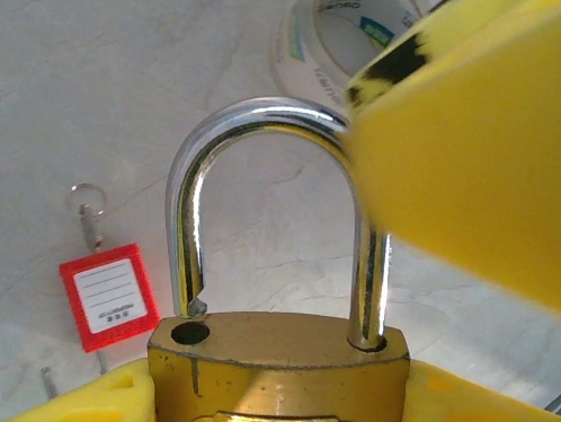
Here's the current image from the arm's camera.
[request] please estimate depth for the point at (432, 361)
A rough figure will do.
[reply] 12 inches.
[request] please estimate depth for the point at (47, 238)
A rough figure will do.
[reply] 9 inches.
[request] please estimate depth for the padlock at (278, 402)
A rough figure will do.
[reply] 3 inches.
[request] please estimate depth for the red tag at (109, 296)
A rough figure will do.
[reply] 8 inches.
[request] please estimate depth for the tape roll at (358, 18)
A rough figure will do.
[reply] 13 inches.
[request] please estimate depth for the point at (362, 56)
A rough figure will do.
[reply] 13 inches.
